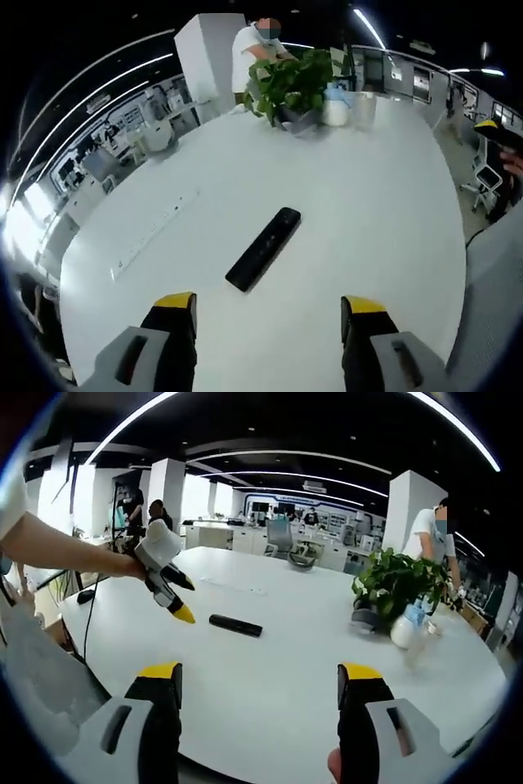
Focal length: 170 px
How far off is the plant at (396, 581) from the spot at pixel (279, 451)?
Answer:
Around 402.7 centimeters.
Which one is more distant from the lens: the spot at pixel (212, 574) or the remote control at (235, 626)?
Answer:
My answer is the spot at pixel (212, 574).
Tell me if the plant at (396, 581) is beyond 77 centimeters from the camera. (Y/N)
Answer:
N
Quick one: depth of the spot at pixel (399, 519)?
Answer:
I'd estimate 160.2 centimeters.
how far away is the spot at pixel (249, 526) from the camera in this shot
Answer:
Close to 357.4 centimeters.
How much further from the lens than the spot at pixel (215, 708) is the spot at pixel (252, 439)?
Answer:
Something like 247.3 centimeters.
